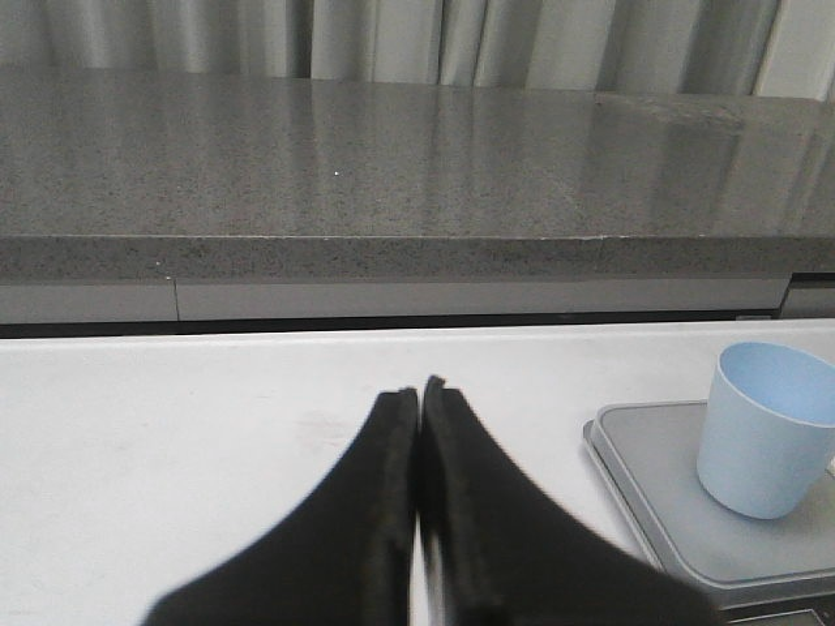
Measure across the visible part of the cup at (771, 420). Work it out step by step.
Real span ≈ 10.2 cm
Opposite edges: (755, 517), (785, 345)
Apparent span = √((785 − 755)² + (517 − 345)²) = 175 px
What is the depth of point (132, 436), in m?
0.45
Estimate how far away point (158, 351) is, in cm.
54.0
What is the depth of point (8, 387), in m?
0.49
